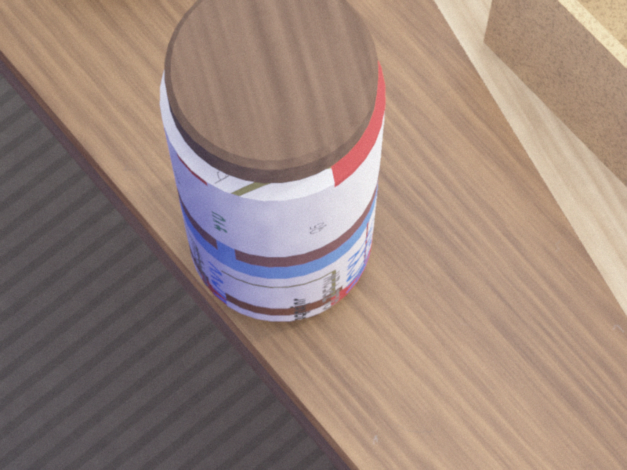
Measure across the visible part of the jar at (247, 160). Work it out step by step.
Actual size ≈ 6.3 cm
Edges: (171, 160), (379, 160)
Size in the image = 379 - 171 = 208 px
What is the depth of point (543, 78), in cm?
63.9
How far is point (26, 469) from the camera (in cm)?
127.6
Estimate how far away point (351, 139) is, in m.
0.493
